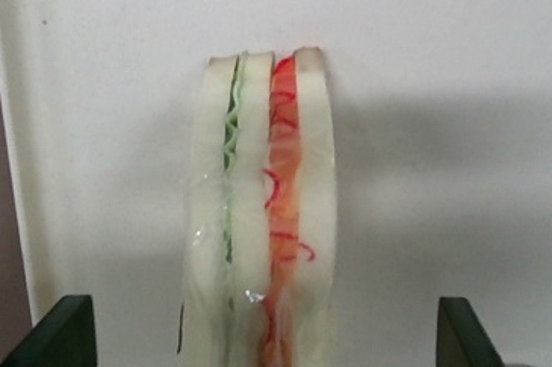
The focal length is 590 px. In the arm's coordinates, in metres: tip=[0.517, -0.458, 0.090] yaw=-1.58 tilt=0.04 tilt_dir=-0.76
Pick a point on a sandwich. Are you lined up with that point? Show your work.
Sandwich: pixel (263, 260)
Where the gripper would land: (271, 299)
Offset right in the image ≈ -0.002 m
Offset up in the image ≈ 0.010 m
Image right, in the arm's axes = (cos(yaw), sin(yaw)) = (cos(-1.58), sin(-1.58)) = (-0.009, -1.000)
Image up, in the arm's axes = (-sin(yaw), cos(yaw)) = (1.000, -0.009)
Move = offset right * image right + offset up * image up = -0.002 * (-0.009, -1.000) + 0.010 * (1.000, -0.009) = (0.010, 0.002) m
New position = tip + move = (0.517, -0.458) + (0.010, 0.002) = (0.527, -0.456) m
Distance to move = sqrt(0.010^2 + 0.002^2) = 0.010 m
Lined up (within 0.02 m)? 0.010 < 0.02, so yes
